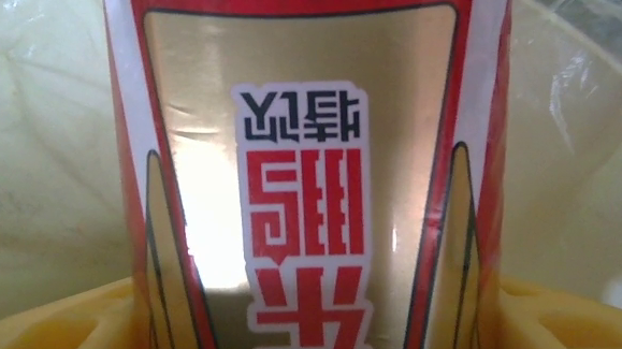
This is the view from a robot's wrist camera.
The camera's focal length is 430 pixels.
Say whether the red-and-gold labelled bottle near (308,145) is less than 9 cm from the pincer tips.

yes

